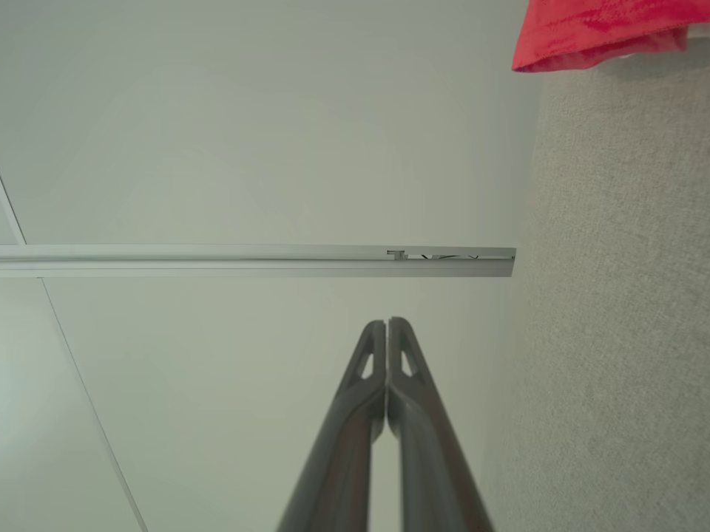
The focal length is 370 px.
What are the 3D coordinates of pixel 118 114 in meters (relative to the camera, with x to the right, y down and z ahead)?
(-0.438, -0.281, 0.720)

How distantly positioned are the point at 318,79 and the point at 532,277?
52.6cm

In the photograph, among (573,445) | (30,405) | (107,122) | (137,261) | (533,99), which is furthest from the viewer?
(30,405)

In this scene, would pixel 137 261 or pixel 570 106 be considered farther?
pixel 137 261

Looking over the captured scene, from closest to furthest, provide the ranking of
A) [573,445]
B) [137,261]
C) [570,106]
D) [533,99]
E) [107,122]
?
[573,445], [570,106], [533,99], [107,122], [137,261]

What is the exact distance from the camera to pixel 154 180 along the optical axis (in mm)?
755

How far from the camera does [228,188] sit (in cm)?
74.5

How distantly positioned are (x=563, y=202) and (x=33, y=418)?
1.363 m

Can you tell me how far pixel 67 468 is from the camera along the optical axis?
1.061m

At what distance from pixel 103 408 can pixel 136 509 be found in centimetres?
39.4

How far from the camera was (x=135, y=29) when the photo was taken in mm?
670

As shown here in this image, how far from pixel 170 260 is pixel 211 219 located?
141 millimetres

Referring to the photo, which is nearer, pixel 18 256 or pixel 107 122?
pixel 107 122

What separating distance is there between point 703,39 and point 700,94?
0.024 m

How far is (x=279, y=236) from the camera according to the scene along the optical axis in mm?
767

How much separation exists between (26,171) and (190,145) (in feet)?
1.169

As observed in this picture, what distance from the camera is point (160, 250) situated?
2.648 feet

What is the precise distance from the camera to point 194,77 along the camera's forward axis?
0.687m

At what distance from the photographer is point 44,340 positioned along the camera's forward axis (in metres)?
0.915

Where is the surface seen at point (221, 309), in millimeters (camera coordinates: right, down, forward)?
(-301, 99, 840)

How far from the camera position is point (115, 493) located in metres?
1.082

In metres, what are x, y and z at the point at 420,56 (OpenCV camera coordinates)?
(0.112, -0.355, 0.635)

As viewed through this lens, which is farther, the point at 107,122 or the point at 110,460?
the point at 110,460
